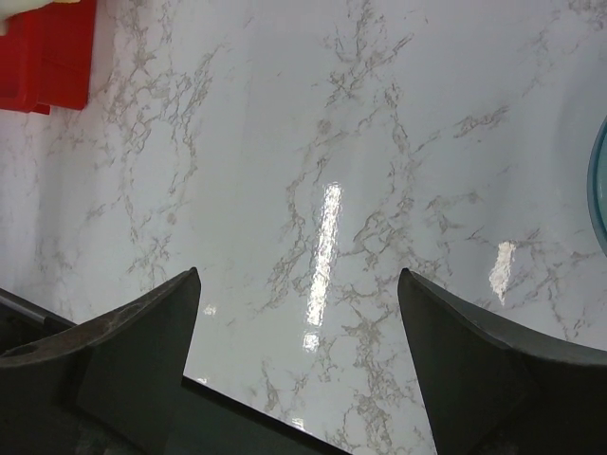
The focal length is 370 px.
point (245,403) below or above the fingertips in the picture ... Below
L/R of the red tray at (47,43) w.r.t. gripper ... Left
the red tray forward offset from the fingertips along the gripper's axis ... 317 millimeters
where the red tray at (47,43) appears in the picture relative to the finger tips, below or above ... Above
